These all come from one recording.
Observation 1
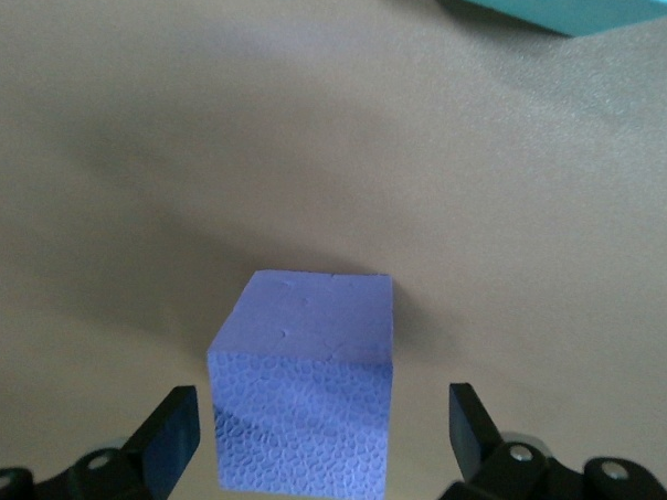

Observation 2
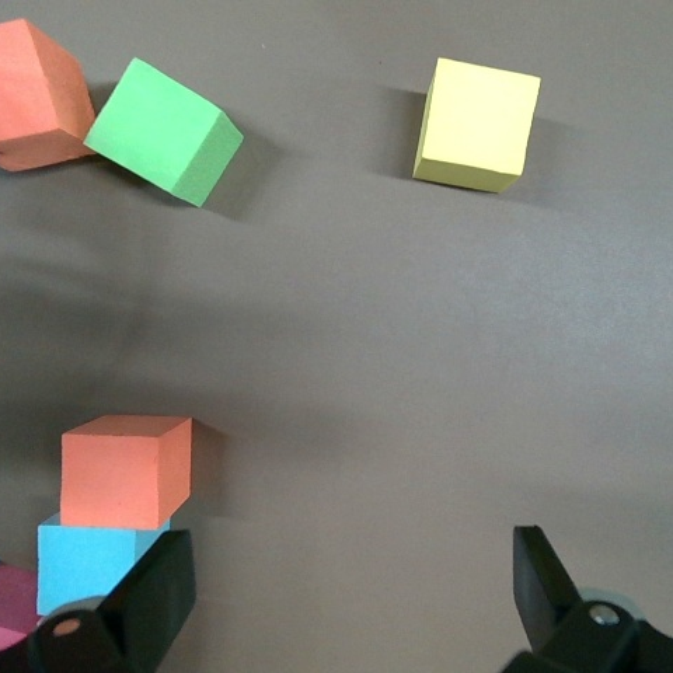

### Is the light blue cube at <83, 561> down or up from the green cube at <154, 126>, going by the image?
down

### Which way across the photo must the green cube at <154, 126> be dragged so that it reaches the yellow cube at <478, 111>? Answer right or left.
right

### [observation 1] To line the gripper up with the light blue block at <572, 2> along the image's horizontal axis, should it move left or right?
right

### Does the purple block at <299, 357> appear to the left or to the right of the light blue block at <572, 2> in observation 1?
left

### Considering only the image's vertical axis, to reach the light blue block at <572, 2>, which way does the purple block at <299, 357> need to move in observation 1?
up

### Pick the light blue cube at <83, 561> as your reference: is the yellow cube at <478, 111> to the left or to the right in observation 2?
right

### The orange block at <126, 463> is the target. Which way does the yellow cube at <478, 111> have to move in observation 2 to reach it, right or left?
left

